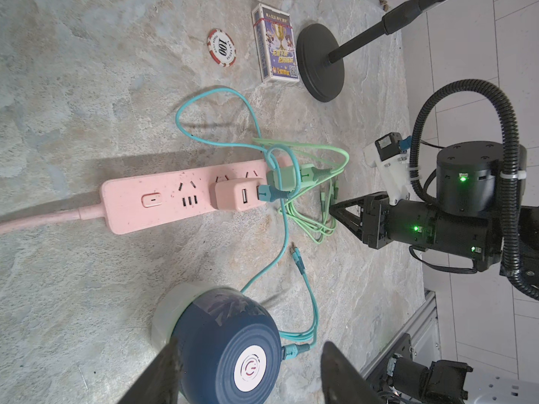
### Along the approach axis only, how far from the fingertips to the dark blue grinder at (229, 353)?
4.8 cm

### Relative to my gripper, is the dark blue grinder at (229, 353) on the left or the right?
Left

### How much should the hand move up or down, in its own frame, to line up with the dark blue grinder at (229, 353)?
7.1 cm down

